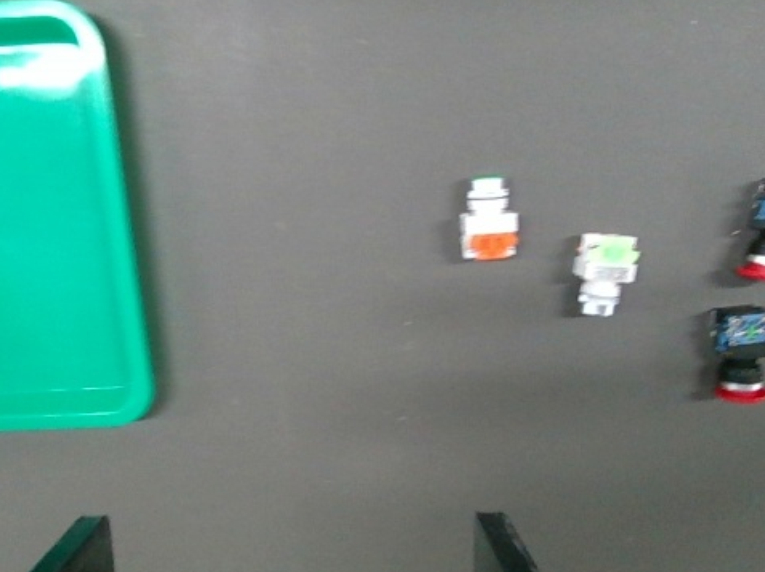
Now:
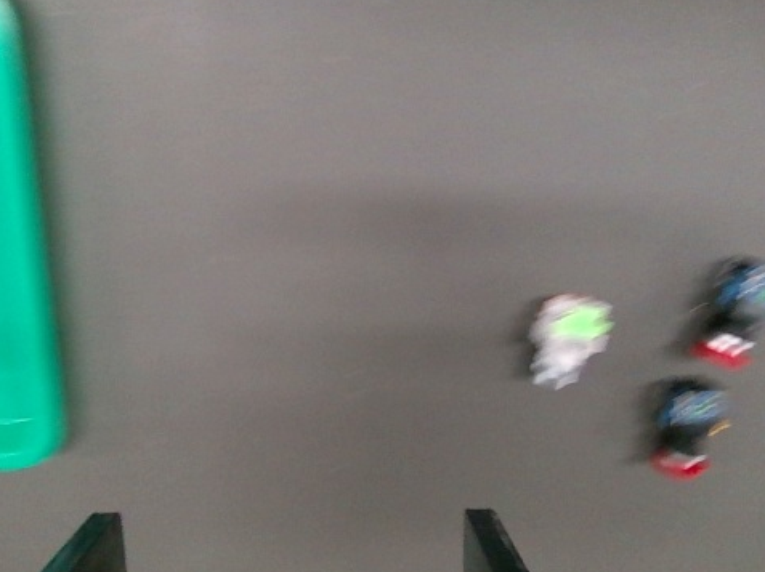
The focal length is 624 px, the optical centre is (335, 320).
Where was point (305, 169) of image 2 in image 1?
[346, 138]
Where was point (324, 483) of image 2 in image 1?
[393, 434]
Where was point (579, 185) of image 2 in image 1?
[597, 124]
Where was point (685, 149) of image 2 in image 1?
[695, 79]
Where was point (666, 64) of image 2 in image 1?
[662, 4]
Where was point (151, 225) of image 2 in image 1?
[220, 202]
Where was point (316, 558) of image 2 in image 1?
[393, 512]
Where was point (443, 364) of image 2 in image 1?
[491, 308]
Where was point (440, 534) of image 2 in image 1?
[510, 482]
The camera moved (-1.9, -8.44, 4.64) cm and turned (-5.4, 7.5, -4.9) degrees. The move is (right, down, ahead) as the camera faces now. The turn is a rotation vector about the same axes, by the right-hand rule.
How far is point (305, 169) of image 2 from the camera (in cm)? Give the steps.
Same point in image 1: (346, 138)
Lens distortion: small
Without the rotation = (346, 138) rotated by (5.4, -7.5, 4.9) degrees = (282, 69)
Parallax in y = 69 - 169 = -100 px
Pixels from centre = 69 - 320 = -251 px
Depth = (focal length * move down - pixels from centre * move ahead) / parallax = (624 * (-8.44) - (-251) * 4.64) / (-100) = (-5266.56 - (-1164.64)) / (-100) = -4101.92 / (-100) = 41.0 cm
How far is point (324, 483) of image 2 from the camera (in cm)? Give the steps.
Same point in image 1: (393, 434)
Lens distortion: small
Without the rotation = (393, 434) rotated by (5.4, -7.5, 4.9) degrees = (304, 375)
Parallax in y = 375 - 483 = -108 px
Pixels from centre = 375 - 320 = 55 px
Depth = (focal length * move down - pixels from centre * move ahead) / parallax = (624 * (-8.44) - 55 * 4.64) / (-108) = (-5266.56 - 255.2) / (-108) = -5521.76 / (-108) = 51.1 cm
